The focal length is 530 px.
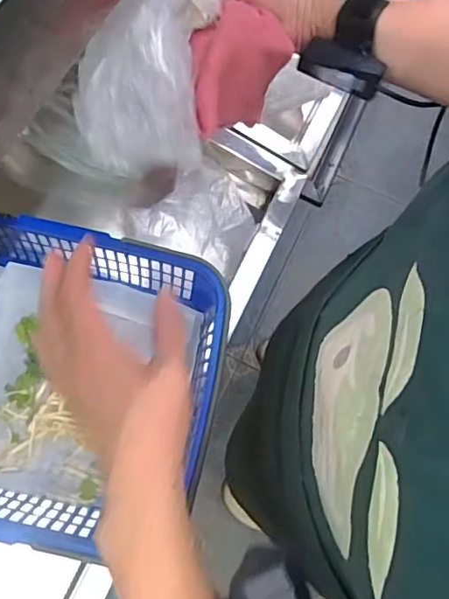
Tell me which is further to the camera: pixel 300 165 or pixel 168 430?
pixel 300 165

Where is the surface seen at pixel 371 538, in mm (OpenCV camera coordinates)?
(54, 85, 221)

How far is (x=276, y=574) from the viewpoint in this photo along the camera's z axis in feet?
0.937

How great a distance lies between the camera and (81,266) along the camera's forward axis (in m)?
0.338

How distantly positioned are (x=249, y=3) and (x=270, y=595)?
1.419 feet

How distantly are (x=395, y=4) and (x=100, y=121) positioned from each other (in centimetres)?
27.1

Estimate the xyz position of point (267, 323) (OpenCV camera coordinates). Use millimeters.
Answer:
(109, 46, 1466)

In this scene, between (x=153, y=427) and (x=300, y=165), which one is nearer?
(x=153, y=427)

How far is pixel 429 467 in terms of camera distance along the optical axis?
0.199m

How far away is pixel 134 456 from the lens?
0.304m

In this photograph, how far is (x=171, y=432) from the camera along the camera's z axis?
314mm

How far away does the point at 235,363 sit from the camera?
4.659 feet

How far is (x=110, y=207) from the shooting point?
683 mm

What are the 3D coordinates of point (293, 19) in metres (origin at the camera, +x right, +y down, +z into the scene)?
(0.064, -0.263, 0.456)

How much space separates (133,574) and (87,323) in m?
0.129

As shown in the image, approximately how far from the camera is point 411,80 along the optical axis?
0.427 meters

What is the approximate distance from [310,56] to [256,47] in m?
0.048

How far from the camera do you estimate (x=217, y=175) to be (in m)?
0.674

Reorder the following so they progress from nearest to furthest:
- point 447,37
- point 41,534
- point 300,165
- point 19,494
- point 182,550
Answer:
1. point 182,550
2. point 447,37
3. point 41,534
4. point 19,494
5. point 300,165

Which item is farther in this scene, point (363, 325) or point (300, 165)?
point (300, 165)

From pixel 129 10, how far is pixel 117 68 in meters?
0.048

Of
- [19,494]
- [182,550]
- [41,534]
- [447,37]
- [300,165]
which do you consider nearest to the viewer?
[182,550]

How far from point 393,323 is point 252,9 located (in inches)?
12.90
